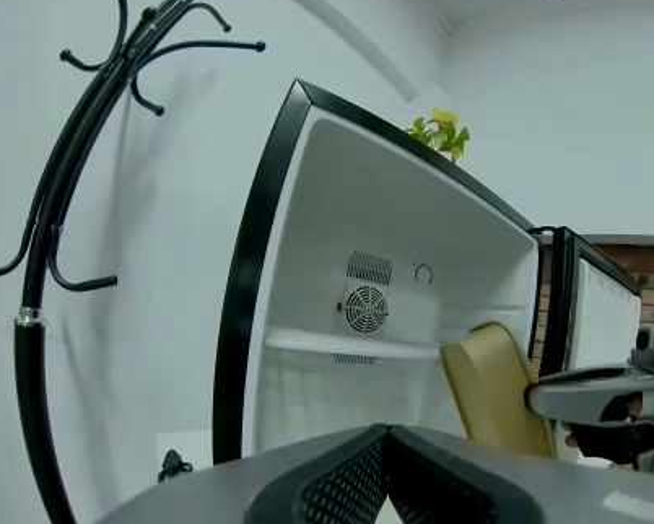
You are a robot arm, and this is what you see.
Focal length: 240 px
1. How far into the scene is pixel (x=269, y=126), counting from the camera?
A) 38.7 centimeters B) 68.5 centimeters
B)
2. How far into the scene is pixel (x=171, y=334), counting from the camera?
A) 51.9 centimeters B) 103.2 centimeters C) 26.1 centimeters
A)
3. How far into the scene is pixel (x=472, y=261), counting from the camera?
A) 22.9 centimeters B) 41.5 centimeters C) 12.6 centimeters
B)
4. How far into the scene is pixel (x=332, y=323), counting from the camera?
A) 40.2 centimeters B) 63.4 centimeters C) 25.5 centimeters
A)
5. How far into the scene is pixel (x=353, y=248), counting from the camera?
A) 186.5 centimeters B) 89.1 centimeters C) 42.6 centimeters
C)
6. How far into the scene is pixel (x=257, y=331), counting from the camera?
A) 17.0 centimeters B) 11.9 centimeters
A)
